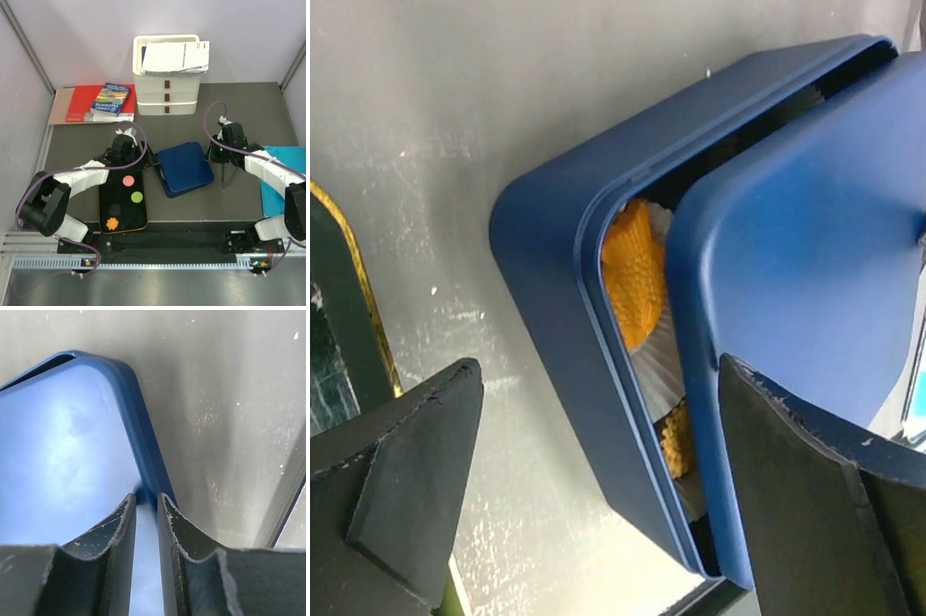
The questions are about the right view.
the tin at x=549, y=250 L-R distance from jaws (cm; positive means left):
+1.5
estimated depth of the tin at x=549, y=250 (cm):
15.1
